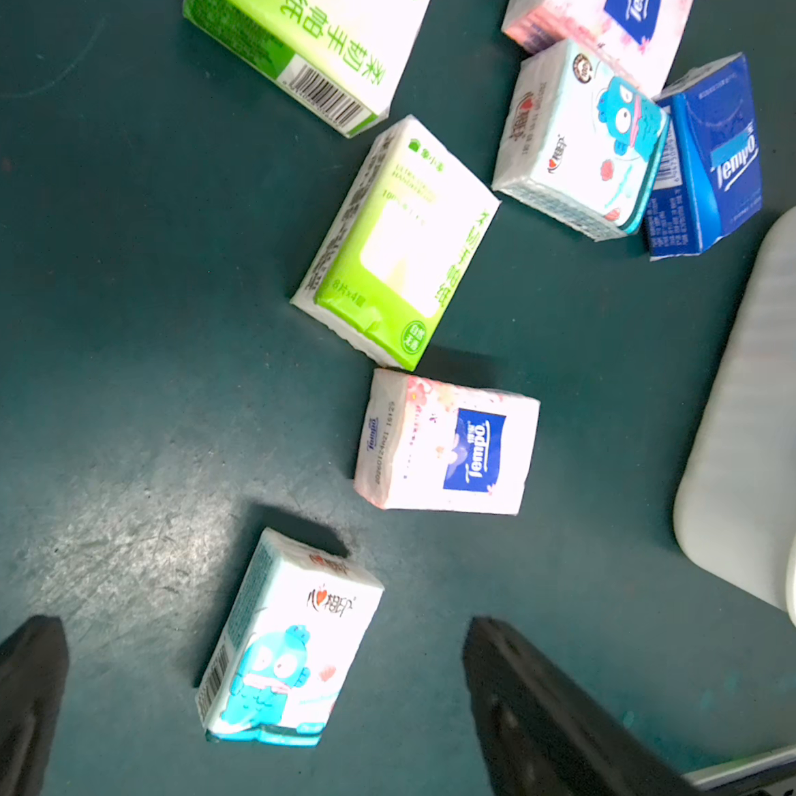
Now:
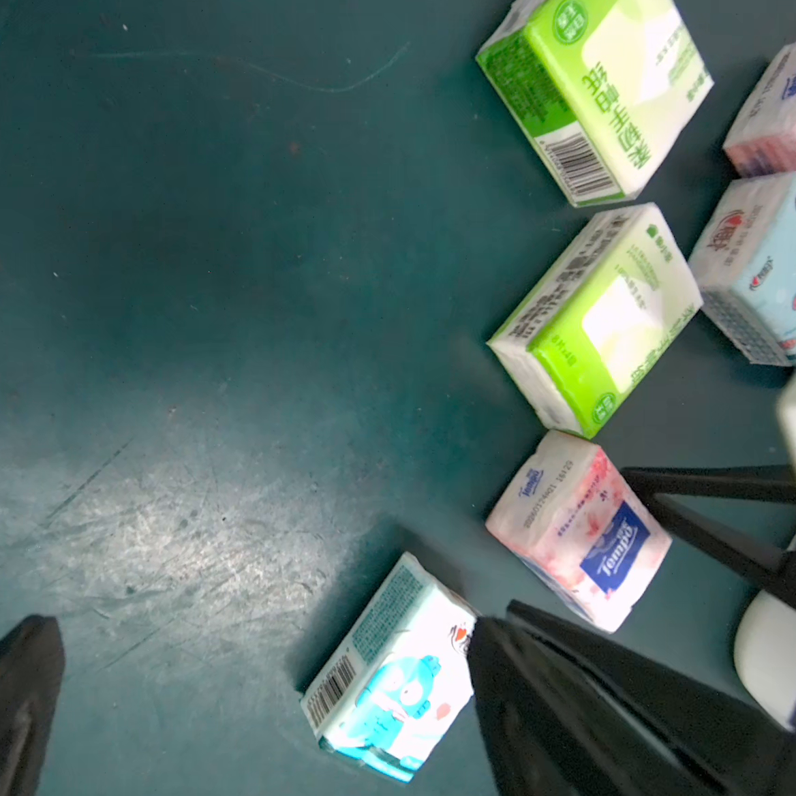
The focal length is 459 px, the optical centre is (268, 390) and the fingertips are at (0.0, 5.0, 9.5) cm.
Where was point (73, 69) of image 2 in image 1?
out of view
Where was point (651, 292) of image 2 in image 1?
[430, 208]
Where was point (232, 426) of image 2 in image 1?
[34, 459]
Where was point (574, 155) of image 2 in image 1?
[315, 87]
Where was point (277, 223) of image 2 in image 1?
[15, 246]
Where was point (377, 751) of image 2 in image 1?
[268, 727]
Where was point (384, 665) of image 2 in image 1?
[249, 647]
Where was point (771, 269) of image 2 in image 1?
[565, 147]
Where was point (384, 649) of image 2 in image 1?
[247, 631]
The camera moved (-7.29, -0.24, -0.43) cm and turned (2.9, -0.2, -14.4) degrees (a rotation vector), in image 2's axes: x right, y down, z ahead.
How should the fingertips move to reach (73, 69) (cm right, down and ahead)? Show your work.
In image 1: out of view, so can't triangulate
Depth ≈ 13.2 cm
Right of the camera ≈ -5.6 cm
Down from the camera ≈ -8.7 cm
Offset = (right, down, depth) - fingertips = (-5.6, -8.7, 13.2) - (0.0, 5.0, 9.5) = (-5.6, -13.7, 3.7) cm
Would the fingertips close on that exact spot? no
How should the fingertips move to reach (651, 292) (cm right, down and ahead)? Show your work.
In image 1: (430, 208)
Lens distortion: small
With the camera's turn undone = (430, 208) rotated by (-2.9, 0.2, 14.4) degrees = (466, 279)
Shift in x = 466 - 651 = -185 px
Pixels from centre = 466 - 268 = 198 px
Depth = (focal length × move right - pixels from centre × move ahead) / shift = (459 × (-7.29) - 198 × (-0.43)) / (-185) = (-3346.11 - (-85.14)) / (-185) = -3260.97 / (-185) = 17.6 cm
Right of the camera ≈ 14.7 cm
Down from the camera ≈ -3.5 cm
Offset = (right, down, depth) - fingertips = (14.7, -3.5, 17.6) - (0.0, 5.0, 9.5) = (14.7, -8.5, 8.1) cm
Would the fingertips close on that exact spot? no
